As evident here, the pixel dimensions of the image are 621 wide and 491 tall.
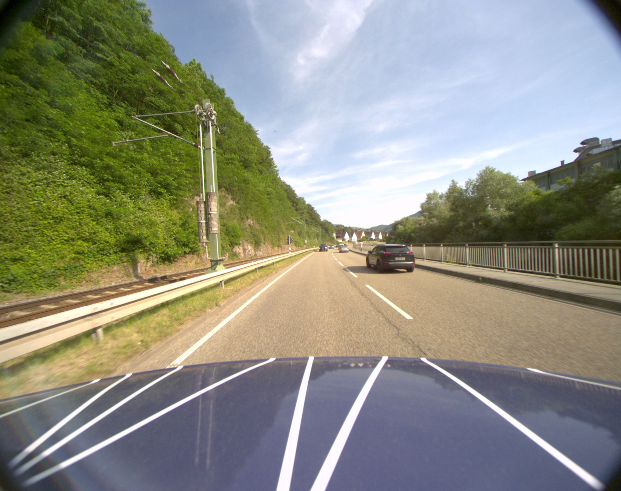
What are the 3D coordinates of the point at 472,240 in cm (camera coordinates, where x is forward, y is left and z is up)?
(3531, -2609, 120)

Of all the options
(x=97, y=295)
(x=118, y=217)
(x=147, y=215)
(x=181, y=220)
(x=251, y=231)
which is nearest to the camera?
(x=97, y=295)

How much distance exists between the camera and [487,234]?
30913 mm

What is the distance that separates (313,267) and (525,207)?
3044 cm

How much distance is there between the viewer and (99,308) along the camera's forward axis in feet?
21.6

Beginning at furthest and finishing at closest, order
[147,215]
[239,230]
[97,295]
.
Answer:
[239,230] → [147,215] → [97,295]

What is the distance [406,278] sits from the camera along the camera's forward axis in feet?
33.6

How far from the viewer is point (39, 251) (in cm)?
1002

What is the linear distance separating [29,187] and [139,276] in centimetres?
629

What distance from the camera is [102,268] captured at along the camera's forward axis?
1147 cm

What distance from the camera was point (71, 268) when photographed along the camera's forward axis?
1034 centimetres

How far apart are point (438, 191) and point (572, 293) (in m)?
47.9

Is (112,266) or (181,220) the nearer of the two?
(112,266)

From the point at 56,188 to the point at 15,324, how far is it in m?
11.1

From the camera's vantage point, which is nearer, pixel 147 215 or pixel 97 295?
pixel 97 295

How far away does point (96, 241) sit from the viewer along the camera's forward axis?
457 inches

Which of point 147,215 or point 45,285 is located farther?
point 147,215

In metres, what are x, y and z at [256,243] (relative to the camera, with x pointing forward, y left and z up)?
(35.52, 9.04, 0.70)

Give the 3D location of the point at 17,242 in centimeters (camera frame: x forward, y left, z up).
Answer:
(925, 1249, 21)

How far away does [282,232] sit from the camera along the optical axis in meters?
50.4

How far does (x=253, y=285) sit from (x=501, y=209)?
128 ft

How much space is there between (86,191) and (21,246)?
471cm

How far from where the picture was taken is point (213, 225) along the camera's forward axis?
8176mm
